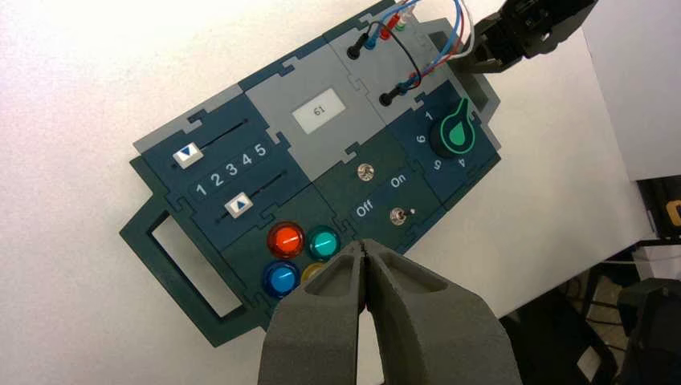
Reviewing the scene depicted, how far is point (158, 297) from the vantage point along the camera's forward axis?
0.333 m

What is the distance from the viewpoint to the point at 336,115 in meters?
0.334

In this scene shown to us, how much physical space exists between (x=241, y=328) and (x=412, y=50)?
323mm

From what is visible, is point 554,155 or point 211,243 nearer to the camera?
point 211,243

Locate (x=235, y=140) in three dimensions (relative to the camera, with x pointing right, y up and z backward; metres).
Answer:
(-0.089, 0.047, -0.299)

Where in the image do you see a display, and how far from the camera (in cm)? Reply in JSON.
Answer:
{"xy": [319, 115], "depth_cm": 32.8}

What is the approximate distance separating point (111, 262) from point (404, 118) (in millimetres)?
317

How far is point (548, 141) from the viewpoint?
1.788 feet

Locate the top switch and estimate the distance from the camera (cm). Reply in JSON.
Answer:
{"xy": [367, 170], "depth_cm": 33.7}

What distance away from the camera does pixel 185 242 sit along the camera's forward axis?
344mm

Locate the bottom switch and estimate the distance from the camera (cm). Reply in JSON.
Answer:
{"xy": [398, 215], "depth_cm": 34.1}

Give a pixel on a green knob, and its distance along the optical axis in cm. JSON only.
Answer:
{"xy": [455, 135], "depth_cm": 35.1}

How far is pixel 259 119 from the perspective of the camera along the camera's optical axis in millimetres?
308

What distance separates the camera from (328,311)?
79mm

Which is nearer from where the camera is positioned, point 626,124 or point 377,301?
point 377,301

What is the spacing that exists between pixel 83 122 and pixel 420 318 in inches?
14.59

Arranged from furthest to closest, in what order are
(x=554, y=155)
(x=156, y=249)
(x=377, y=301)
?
1. (x=554, y=155)
2. (x=156, y=249)
3. (x=377, y=301)

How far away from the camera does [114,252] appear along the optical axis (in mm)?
325

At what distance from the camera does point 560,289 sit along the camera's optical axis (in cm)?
107.2

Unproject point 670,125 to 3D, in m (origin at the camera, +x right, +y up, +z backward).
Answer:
(0.514, 0.109, -0.536)

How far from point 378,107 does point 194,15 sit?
21.9 centimetres
